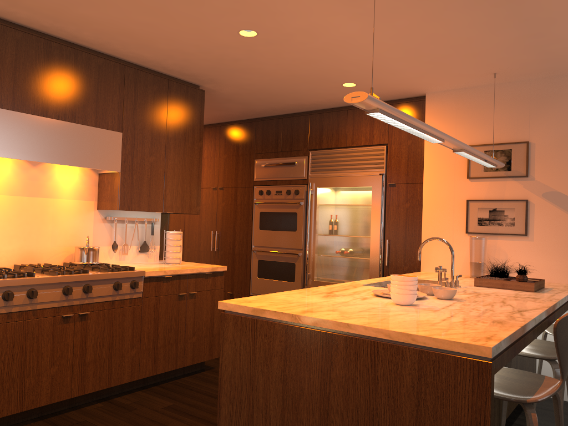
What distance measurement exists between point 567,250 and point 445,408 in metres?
2.76

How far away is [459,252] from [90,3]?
3488 millimetres

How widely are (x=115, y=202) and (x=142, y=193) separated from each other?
0.24m

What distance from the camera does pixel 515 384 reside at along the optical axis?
207cm

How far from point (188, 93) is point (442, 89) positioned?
2314 millimetres

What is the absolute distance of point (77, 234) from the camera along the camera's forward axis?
13.0ft

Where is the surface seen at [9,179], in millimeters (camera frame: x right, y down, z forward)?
(-1980, -238, 3543)

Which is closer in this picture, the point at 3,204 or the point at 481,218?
the point at 3,204

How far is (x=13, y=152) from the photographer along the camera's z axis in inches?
129

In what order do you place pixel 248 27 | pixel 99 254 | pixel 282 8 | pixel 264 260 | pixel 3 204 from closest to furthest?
pixel 282 8 → pixel 248 27 → pixel 3 204 → pixel 99 254 → pixel 264 260

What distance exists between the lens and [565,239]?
154 inches

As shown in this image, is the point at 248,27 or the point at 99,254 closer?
the point at 248,27

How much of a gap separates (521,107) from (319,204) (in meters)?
2.17

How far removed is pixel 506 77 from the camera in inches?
161

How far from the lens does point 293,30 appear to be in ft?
10.7

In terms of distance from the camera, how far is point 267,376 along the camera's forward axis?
222 cm

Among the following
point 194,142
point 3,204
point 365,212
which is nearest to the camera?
point 3,204

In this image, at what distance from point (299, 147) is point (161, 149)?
178 centimetres

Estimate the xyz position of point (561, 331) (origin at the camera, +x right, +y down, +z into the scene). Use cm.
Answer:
(101, 43, 178)

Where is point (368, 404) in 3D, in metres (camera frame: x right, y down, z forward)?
(0.33, 0.75, 1.92)

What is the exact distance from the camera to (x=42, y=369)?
3103 mm

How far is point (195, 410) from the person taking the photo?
3.39m

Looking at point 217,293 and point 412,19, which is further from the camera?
point 217,293
